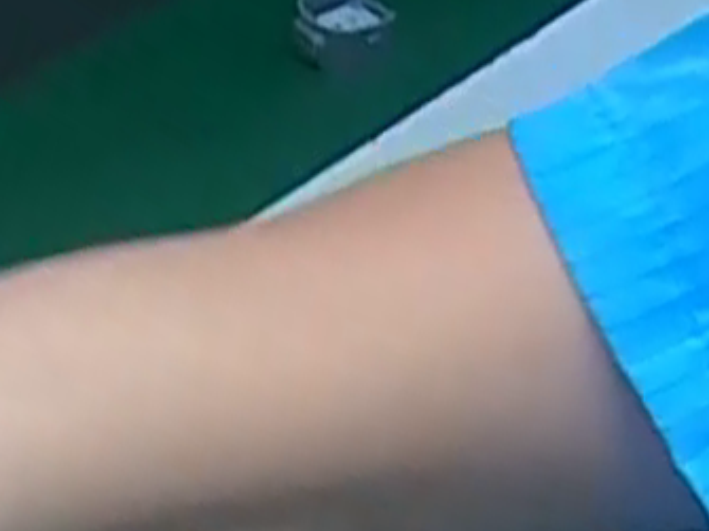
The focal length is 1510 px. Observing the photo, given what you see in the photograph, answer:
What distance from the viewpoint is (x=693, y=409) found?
0.22 m

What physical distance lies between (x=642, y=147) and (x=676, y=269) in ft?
0.06

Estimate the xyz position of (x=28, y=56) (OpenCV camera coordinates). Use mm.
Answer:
(-327, -210, 1511)

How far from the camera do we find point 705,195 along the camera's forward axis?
21.6cm

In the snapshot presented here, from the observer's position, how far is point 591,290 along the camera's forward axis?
21.9 centimetres

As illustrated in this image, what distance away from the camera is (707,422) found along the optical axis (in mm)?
219

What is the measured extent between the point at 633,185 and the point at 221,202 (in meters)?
1.16

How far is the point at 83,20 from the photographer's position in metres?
1.46

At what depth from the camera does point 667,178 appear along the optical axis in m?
0.22

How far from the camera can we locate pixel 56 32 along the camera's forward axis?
4.937ft

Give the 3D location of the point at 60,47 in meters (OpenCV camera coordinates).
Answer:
(-0.293, -0.217, 1.502)

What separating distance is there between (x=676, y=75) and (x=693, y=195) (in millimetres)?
25

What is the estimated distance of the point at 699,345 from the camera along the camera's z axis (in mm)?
219

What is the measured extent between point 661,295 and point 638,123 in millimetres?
27

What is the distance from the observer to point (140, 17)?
140.1cm

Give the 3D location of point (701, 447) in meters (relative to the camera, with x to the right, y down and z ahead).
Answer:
(0.050, 0.026, 0.217)

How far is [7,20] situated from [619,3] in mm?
1199

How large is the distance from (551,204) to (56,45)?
1316 mm
